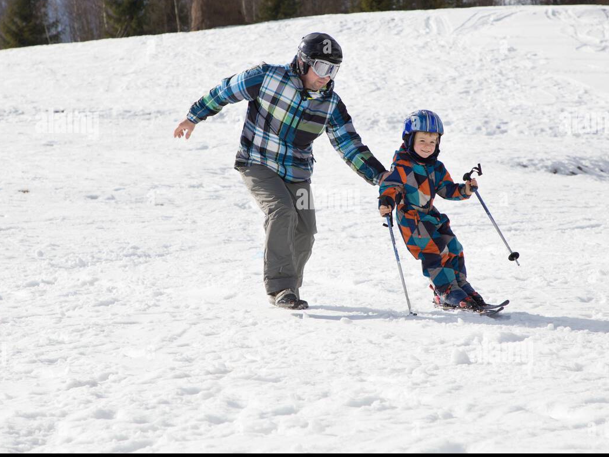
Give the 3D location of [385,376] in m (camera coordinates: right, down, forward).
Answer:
(0.38, 0.69, 3.15)

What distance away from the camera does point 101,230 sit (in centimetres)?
770

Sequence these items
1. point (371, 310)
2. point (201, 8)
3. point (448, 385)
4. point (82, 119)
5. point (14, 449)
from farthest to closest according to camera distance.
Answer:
point (201, 8) > point (82, 119) > point (371, 310) > point (448, 385) > point (14, 449)

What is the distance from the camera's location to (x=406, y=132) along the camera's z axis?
176 inches

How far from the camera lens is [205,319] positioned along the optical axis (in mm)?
4302

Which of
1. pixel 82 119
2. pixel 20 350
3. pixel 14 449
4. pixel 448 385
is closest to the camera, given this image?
pixel 14 449

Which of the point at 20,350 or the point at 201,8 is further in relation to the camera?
the point at 201,8

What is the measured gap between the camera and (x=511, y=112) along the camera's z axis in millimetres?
15744

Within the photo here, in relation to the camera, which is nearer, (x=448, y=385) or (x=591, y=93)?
(x=448, y=385)

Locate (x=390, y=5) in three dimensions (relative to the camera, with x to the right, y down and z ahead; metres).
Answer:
(4.35, -11.34, 34.36)

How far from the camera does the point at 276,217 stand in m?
4.39

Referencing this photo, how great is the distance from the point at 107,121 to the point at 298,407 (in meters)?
14.4

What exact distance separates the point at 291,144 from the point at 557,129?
11.8 m

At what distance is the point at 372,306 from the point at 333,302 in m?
0.30

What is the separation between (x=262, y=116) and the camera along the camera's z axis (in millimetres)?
4500

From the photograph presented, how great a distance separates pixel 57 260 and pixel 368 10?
30877 millimetres

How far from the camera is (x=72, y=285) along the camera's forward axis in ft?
17.5

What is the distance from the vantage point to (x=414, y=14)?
24.8 m

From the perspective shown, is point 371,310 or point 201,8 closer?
point 371,310

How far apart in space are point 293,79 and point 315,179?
6904 mm

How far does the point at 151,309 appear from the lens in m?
4.60

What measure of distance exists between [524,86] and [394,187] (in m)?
14.5
